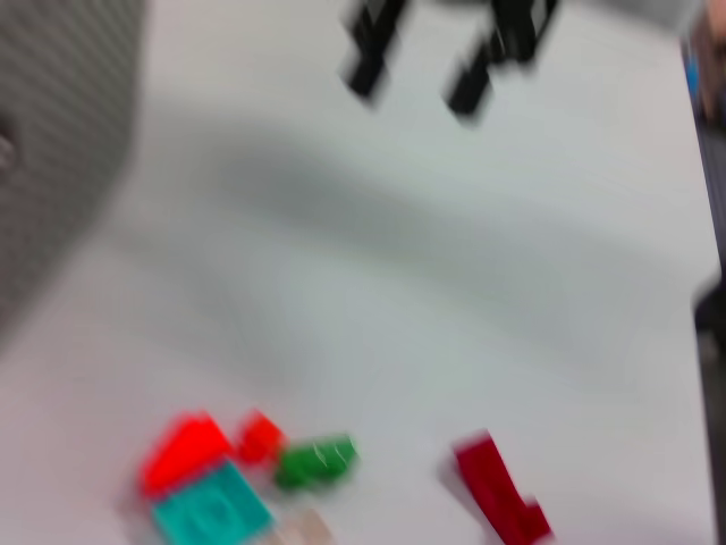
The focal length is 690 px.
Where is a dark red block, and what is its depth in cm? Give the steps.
Location: (500, 501)
Edge pixels: (480, 507), (513, 484)
Span in pixels = sqrt((513 - 480)**2 + (507 - 484)**2) = 40 px
True span ~ 1.7 cm
Distance from the camera = focal length * true span / span in pixels = 690 * 1.7 / 40 = 29.3 cm
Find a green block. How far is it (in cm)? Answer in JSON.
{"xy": [315, 460], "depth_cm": 26.7}
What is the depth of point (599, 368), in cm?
35.4
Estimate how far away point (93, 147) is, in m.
0.304
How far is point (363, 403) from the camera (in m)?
0.301
